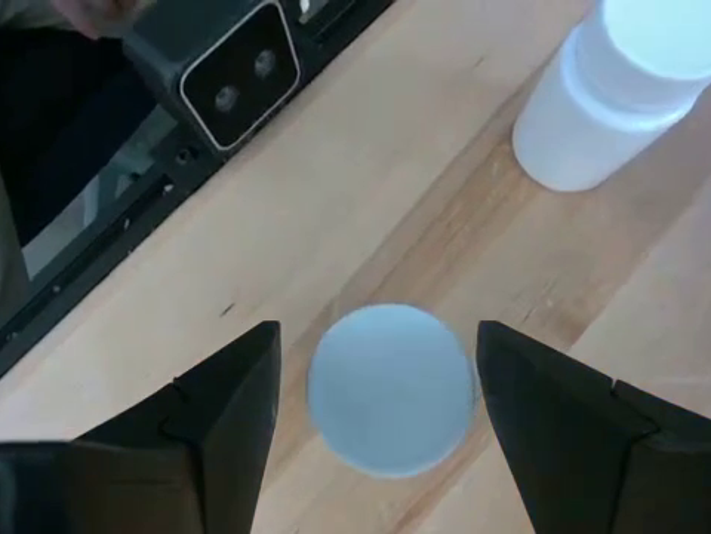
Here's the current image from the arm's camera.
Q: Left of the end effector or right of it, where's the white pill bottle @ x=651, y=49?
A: right
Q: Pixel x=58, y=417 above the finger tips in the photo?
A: no
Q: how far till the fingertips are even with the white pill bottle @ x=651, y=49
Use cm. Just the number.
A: 3.0
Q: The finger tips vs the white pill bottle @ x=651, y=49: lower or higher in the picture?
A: lower
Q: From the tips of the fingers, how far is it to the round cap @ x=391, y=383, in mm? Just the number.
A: 11
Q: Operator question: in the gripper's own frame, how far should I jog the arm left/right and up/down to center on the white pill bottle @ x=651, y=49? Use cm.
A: 6.3 to the right, 6.4 up
